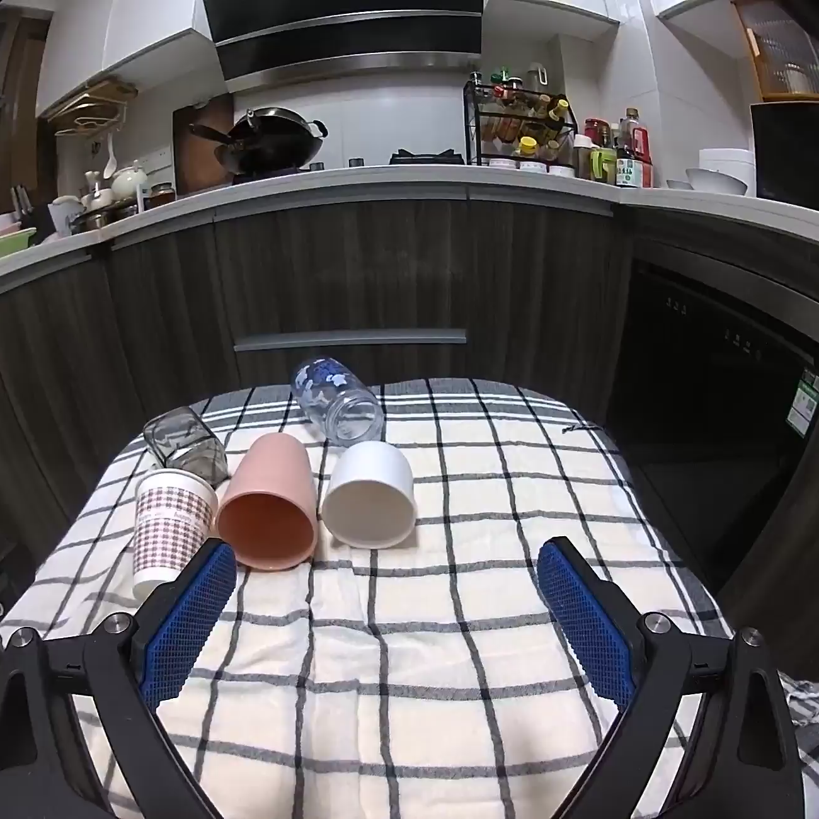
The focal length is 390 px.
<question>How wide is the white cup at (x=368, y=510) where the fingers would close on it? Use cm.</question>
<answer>6.0 cm</answer>
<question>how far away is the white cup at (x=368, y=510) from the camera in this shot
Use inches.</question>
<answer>About 10.7 in from the camera.</answer>
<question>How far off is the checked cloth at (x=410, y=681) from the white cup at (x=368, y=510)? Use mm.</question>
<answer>Roughly 122 mm.</answer>
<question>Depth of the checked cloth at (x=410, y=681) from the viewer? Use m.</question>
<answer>I'd say 0.194 m.</answer>
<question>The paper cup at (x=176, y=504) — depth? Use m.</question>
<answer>Looks like 0.246 m.</answer>
